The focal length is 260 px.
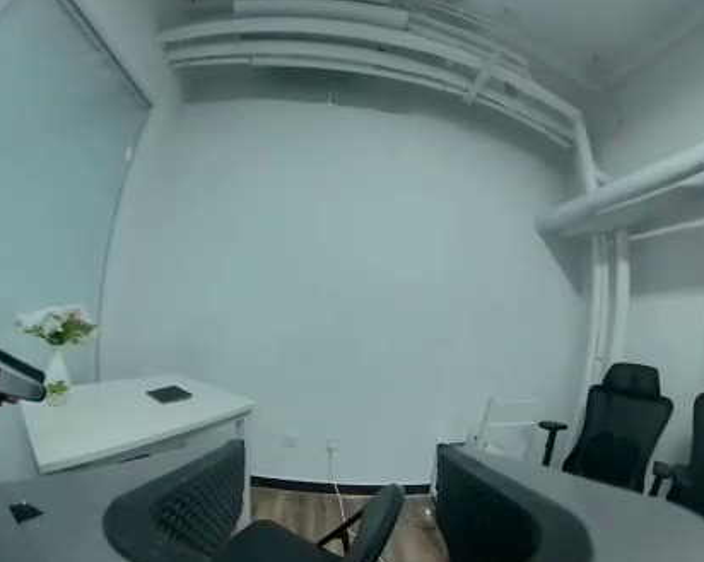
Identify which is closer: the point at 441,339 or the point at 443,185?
the point at 441,339

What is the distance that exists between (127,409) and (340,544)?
3.960 ft

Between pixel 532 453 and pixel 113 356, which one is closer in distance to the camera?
pixel 113 356

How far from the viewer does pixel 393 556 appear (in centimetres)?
85.2

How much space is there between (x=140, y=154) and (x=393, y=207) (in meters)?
1.685

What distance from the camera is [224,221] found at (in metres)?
1.547

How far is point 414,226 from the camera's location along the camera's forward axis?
5.498ft

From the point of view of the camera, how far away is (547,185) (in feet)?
6.229

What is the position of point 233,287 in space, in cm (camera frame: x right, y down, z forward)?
(-72.4, 3.0, 148.5)

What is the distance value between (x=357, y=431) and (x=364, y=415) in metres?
0.110

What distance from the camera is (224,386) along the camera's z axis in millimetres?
1380

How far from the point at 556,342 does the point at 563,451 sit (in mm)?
974

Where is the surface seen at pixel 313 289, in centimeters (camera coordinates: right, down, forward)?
(-23.1, 5.0, 153.6)

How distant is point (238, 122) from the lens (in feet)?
5.492

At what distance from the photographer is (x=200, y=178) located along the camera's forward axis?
1.576 meters

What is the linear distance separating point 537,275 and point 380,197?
130.8cm

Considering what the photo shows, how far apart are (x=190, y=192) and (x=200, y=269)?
21.95 inches

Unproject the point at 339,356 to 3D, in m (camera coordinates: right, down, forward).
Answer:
(-0.075, 0.449, 1.489)

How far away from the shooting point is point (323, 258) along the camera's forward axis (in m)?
1.574

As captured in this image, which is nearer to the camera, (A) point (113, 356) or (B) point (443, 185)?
(A) point (113, 356)

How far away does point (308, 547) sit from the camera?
57.1cm
